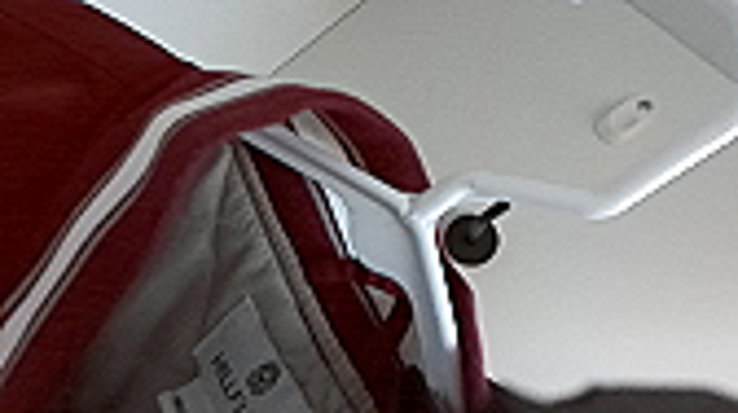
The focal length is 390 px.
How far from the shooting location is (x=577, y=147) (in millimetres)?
342

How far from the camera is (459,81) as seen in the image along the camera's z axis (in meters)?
0.372

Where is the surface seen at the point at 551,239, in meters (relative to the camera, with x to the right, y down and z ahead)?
(0.159, 0.019, 0.334)

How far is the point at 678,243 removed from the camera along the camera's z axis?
1.031 ft

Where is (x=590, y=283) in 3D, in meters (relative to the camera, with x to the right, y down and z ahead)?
(0.187, 0.054, 0.323)

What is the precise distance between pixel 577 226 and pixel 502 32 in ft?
0.629

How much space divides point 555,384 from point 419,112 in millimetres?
262

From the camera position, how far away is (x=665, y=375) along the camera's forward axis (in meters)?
0.301

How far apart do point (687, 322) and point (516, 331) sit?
0.417 feet

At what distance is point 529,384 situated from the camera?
1.047 ft

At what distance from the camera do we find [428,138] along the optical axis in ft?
1.211

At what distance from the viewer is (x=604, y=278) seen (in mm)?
321

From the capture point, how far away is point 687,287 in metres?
0.308

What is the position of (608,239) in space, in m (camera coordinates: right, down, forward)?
(0.203, 0.018, 0.326)

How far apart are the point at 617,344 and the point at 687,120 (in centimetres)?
19.6

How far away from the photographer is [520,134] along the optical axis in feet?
1.161

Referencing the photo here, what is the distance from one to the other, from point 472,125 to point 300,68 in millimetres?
183

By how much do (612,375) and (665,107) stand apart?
227 millimetres
